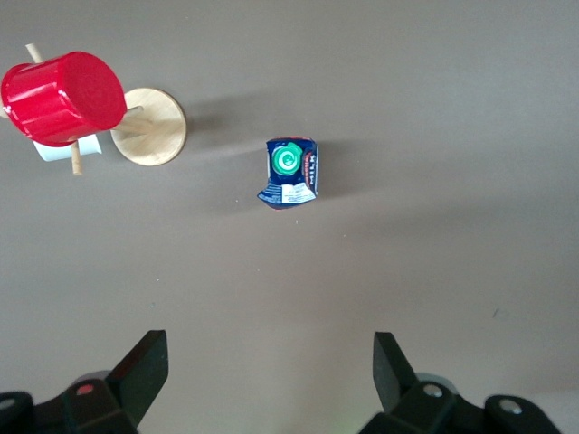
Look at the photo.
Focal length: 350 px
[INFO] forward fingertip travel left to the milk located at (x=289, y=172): 242mm
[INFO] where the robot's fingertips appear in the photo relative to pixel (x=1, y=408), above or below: above
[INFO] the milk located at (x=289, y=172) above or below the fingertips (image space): above
